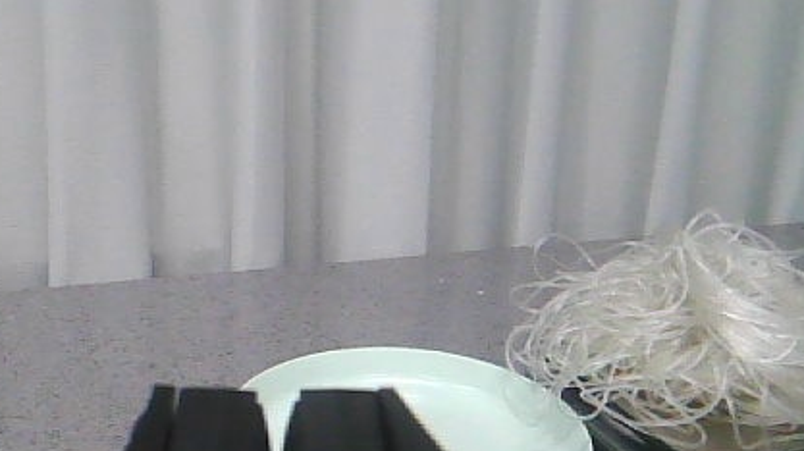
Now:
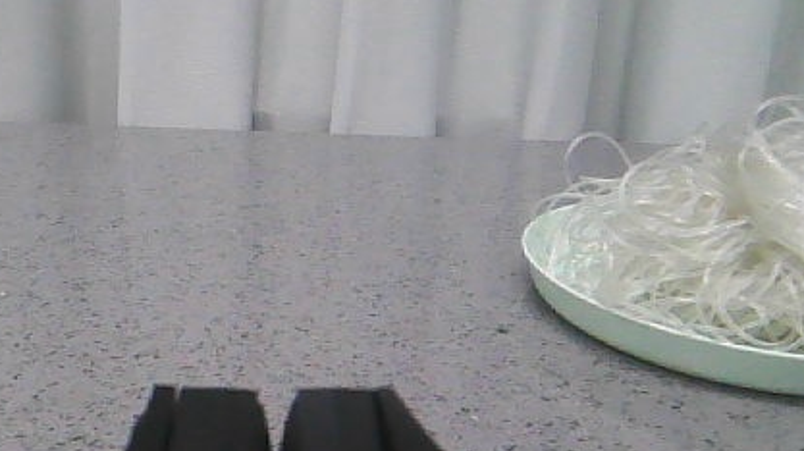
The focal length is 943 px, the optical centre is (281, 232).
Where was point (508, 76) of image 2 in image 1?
[212, 214]
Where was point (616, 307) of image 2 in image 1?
out of view
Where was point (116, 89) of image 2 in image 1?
out of view
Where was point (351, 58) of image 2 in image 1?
[62, 216]
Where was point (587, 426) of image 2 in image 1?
out of view
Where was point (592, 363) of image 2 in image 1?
out of view
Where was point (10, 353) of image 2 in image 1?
out of view
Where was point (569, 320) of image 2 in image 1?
out of view
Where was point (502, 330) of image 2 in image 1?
out of view
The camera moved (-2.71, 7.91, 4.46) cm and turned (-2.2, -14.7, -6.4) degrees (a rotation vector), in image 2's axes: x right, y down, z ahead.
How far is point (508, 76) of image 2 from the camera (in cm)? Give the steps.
In image 1: (212, 214)
Lens distortion: small
With the camera's turn undone = (212, 214) rotated by (2.2, 14.7, 6.4) degrees = (460, 183)
Disparity in y = 183 − 76 = 107 px
Pixels from centre = 183 − 232 = -49 px
Depth = (focal length × move down − pixels from centre × move ahead) ÷ disparity = (943 × 7.91 − (-49) × 4.46) ÷ 107 = (7459.13 − (-218.54)) ÷ 107 = 7677.67 ÷ 107 = 71.8 cm
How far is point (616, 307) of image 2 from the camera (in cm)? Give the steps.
In image 1: out of view, so can't triangulate
Depth ≈ 36.8 cm
